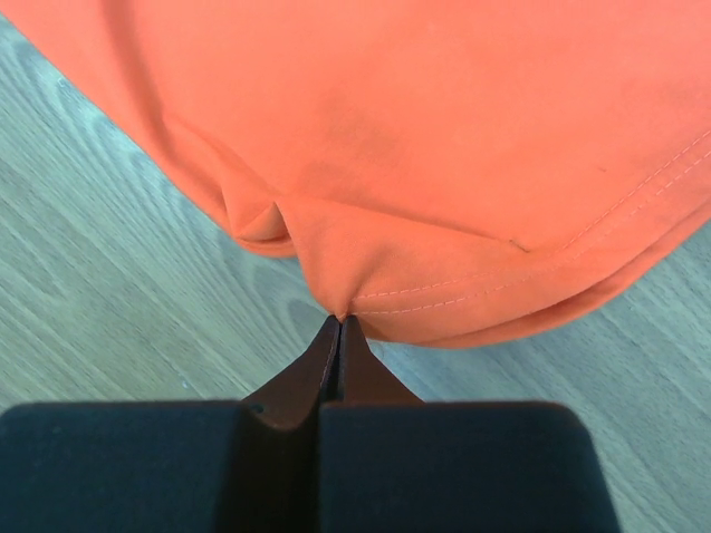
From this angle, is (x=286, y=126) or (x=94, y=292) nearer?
(x=286, y=126)

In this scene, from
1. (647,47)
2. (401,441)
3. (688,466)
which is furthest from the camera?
(688,466)

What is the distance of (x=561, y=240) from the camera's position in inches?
6.44

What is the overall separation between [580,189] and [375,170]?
0.250 ft

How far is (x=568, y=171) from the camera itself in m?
0.160

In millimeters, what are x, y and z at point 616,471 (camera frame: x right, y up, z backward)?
(115, -90, -190)

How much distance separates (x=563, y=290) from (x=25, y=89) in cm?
22.5

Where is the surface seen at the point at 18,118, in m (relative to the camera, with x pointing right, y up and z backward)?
(-0.139, 0.061, -0.181)

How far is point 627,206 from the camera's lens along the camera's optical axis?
160 millimetres

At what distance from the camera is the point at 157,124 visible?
173 mm

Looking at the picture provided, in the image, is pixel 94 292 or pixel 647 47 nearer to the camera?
pixel 647 47

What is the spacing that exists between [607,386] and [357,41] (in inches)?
6.67

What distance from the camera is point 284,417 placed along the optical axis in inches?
2.74

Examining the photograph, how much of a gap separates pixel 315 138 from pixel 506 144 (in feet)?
0.233

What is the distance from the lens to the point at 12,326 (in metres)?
0.205

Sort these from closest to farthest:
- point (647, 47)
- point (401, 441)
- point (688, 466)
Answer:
point (401, 441) < point (647, 47) < point (688, 466)

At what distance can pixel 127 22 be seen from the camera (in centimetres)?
16.6

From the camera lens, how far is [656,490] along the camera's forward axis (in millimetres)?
190

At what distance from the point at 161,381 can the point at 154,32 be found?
148mm

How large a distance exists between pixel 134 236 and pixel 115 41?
0.076m

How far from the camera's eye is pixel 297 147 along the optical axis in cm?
17.0

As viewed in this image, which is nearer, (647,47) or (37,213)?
(647,47)

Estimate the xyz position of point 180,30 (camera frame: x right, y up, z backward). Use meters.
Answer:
(-0.066, 0.089, -0.165)
